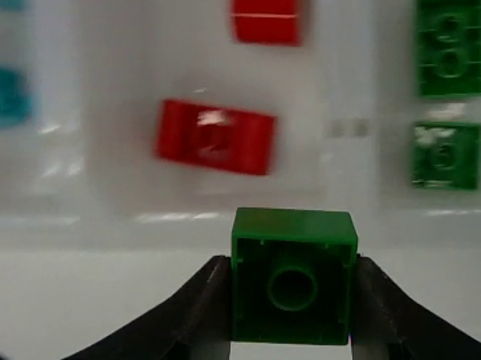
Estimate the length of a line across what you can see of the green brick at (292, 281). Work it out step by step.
Real size ≈ 3.6 cm
Edges: (290, 343), (296, 210)
Size in pixels = √((296 - 290)² + (343 - 210)²) = 133 px
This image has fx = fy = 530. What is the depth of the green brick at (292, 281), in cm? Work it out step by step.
Depth = focal length · real size / size in pixels = 530 · 3.6 / 133 = 14.3 cm
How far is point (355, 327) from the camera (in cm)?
12.6
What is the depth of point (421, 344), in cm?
8.3
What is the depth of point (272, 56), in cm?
27.7
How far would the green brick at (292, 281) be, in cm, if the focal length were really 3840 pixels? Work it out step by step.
Depth = focal length · real size / size in pixels = 3840 · 3.6 / 133 = 103.9 cm
